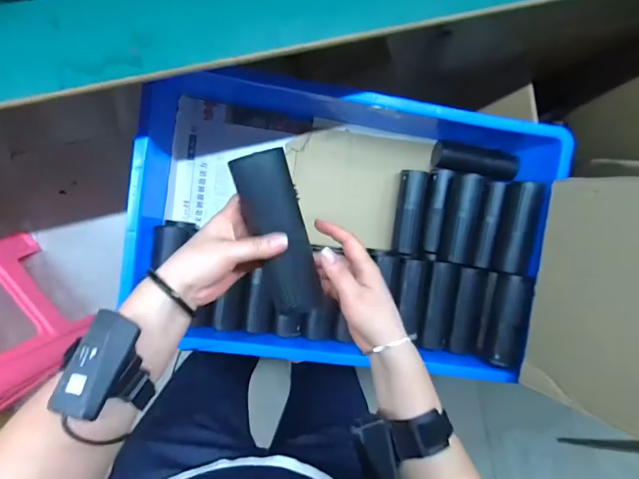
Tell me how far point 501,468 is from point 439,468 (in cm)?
131.6

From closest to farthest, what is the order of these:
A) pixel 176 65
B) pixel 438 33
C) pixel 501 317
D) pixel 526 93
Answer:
pixel 176 65, pixel 501 317, pixel 526 93, pixel 438 33

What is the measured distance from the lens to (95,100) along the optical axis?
42.09 inches

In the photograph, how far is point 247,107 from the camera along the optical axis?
0.759 metres

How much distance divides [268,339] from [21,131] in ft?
3.037

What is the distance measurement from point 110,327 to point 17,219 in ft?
3.677

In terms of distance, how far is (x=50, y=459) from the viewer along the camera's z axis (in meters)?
0.270

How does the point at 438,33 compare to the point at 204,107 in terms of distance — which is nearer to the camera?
the point at 204,107

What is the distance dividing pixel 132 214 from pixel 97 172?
0.680 m

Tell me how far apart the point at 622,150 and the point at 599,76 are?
0.222m

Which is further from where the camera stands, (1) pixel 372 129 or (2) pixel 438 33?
(2) pixel 438 33

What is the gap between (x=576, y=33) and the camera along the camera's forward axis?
1.052 metres

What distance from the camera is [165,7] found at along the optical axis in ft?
1.360

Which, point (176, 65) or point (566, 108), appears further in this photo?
point (566, 108)

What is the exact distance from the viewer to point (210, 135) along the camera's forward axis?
76.7cm

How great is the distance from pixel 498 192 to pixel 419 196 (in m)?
0.145

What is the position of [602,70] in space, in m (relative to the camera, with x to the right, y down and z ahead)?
(0.744, -0.446, 1.035)

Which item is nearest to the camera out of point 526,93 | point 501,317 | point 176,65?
point 176,65

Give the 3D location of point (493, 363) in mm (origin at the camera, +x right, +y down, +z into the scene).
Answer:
(312, 222, 702)

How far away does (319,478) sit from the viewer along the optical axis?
1.452 feet

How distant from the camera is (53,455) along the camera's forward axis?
10.68 inches

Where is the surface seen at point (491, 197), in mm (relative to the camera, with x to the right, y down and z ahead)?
(327, -80, 748)

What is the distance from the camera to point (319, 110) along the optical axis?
2.520 ft
